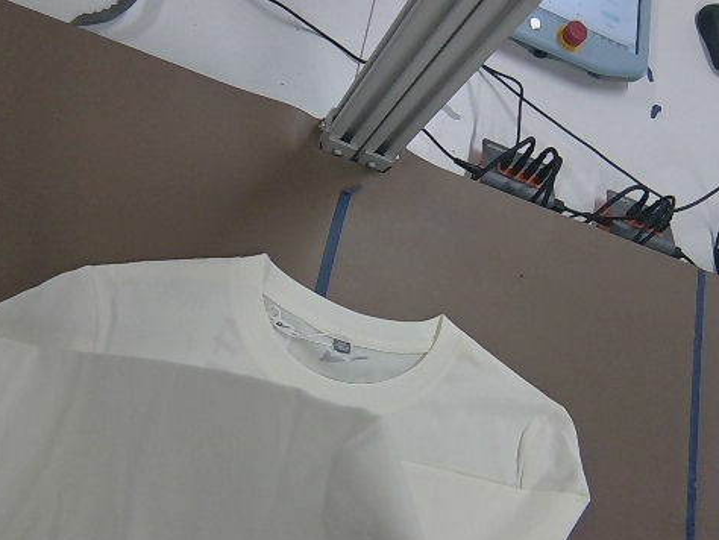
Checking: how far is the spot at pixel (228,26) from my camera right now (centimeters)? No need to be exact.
75 centimeters, roughly.
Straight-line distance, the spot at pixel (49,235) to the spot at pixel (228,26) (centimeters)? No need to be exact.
I get 34 centimeters.
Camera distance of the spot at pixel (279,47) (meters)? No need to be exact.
0.76 meters from the camera.
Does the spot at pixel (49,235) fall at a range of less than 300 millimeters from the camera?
no
